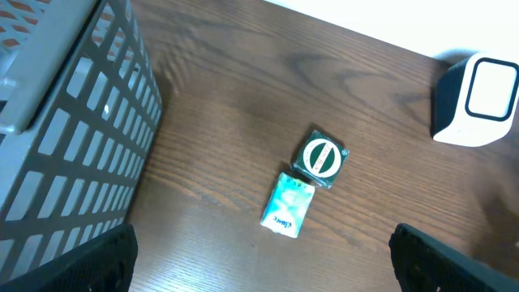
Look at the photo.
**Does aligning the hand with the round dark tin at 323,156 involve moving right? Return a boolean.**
true

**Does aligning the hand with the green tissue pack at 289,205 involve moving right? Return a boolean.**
true

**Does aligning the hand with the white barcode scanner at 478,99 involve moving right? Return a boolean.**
true

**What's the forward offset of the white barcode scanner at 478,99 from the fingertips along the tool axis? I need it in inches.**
The axial distance from the jaws to the white barcode scanner at 478,99 is 11.6 inches.

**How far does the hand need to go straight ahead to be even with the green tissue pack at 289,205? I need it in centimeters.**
Measured along the approach axis, the fingertips are short of the green tissue pack at 289,205 by 21.0 centimeters.

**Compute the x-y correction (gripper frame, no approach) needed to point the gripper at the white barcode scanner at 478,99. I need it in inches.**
The alignment correction needed for the white barcode scanner at 478,99 in gripper coordinates is 12.2 inches right and 1.2 inches down.

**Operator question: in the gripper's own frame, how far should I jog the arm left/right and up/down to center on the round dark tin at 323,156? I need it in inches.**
The in-plane displacement from the gripper axis to the round dark tin at 323,156 amounts to 3.5 inches right and 4.2 inches down.

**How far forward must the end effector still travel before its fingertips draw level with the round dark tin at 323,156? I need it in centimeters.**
The approach-axis offset between the TCP and the round dark tin at 323,156 is 26.1 centimeters.

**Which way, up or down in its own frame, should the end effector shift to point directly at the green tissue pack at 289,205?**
In gripper coordinates, the vertical direction toward the green tissue pack at 289,205 is down.

